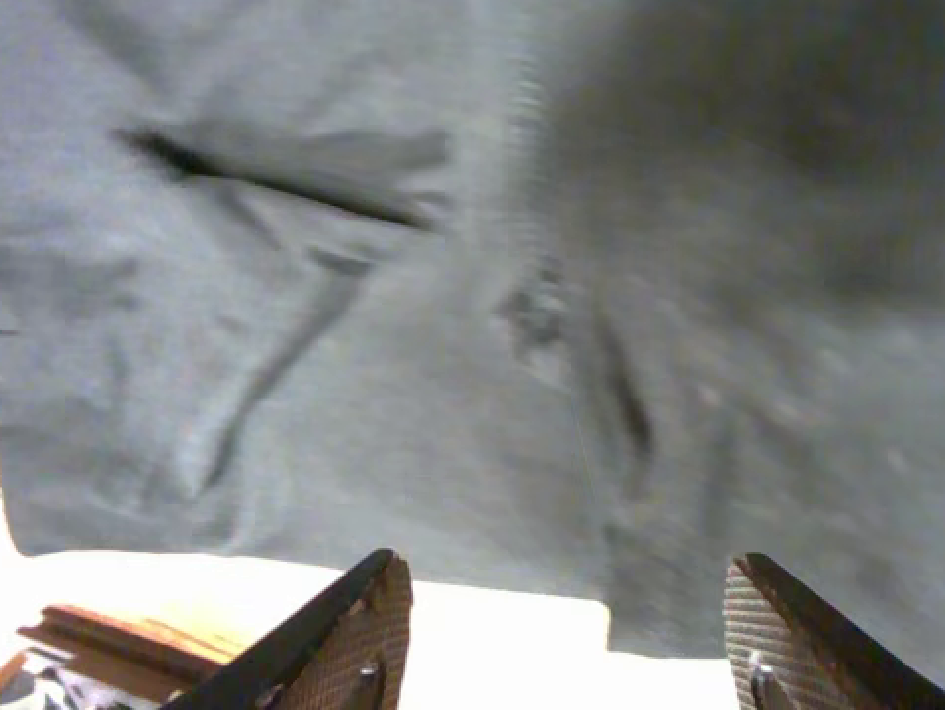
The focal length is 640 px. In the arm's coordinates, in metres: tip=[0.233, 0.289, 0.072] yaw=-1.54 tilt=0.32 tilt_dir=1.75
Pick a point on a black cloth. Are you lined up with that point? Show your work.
Black cloth: at (574, 295)
Going straight down, the gripper lands at: (668, 349)
Error right in the picture ~ -0.026 m
Error up in the picture ~ 0.011 m
Picture right, in the arm's axes = (cos(yaw), sin(yaw)) = (cos(-1.54), sin(-1.54)) = (0.031, -1.000)
Picture up, in the arm's axes = (-sin(yaw), cos(yaw)) = (1.000, 0.031)
Move = error right * picture right + error up * picture up = -0.026 * (0.031, -1.000) + 0.011 * (1.000, 0.031) = (0.010, 0.026) m
Target = tip + move = (0.233, 0.289) + (0.010, 0.026) = (0.243, 0.315) m
Length of the move = sqrt(0.010**2 + 0.026**2) = 0.028 m
Lined up (within 0.02 m)? 0.028 >= 0.02, so no
